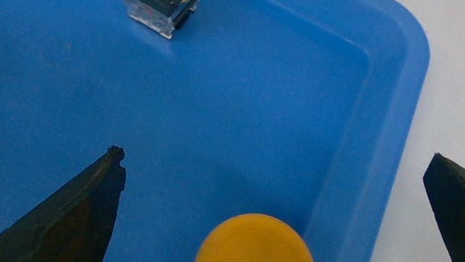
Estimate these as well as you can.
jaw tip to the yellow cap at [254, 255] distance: 3 centimetres
